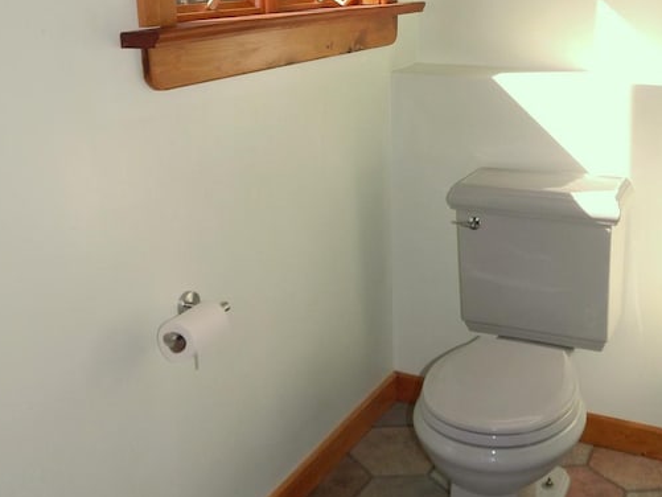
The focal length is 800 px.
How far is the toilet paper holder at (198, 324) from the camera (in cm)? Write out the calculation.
Edges: (211, 300), (173, 357)
Actual size ≈ 14.0 cm
Apparent size = √((211 − 173)² + (357 − 300)²) = 69 px
Distance = focal length × actual size / apparent size = 800 × 14.0 / 69 = 162.3 cm
